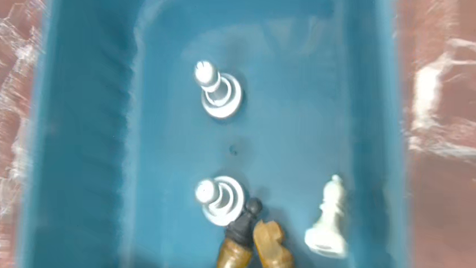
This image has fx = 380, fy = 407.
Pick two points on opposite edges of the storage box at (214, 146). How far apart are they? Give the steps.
True size ~ 16.7 cm
Edges: (28, 146), (404, 146)
Size in pixels = 404 - 28 = 376 px
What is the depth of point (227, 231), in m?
0.204
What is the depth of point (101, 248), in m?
0.216
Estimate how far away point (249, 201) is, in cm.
20.6
